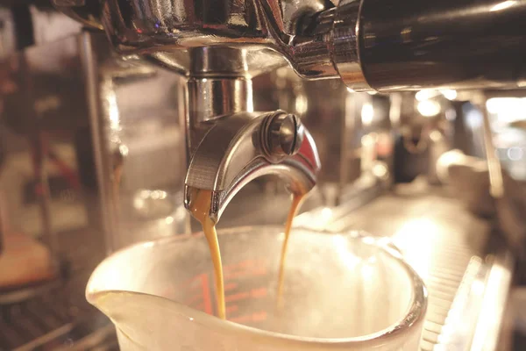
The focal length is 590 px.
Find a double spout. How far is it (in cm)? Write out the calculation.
Position in the image: (239, 135)
Edges: (192, 51), (292, 191)
Span in pixels = √((292 - 192)² + (191 - 51)²) = 172 px
Actual span ≈ 5.6 cm
Distance from the camera = focal length × actual span / span in pixels = 590 × 5.6 / 172 = 19.2 cm
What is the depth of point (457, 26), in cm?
14.7
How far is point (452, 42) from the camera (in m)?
0.148
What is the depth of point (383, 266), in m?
0.222
